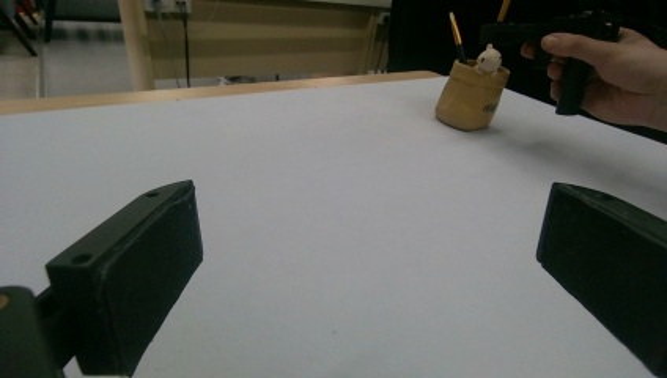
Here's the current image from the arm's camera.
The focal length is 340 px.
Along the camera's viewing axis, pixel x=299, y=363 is 164 mm out.
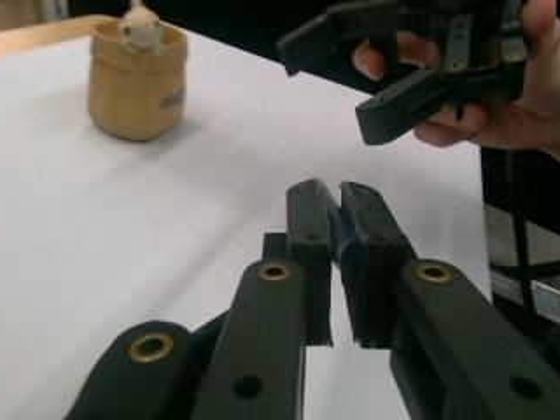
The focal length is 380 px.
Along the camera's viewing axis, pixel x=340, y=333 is 220 mm out.
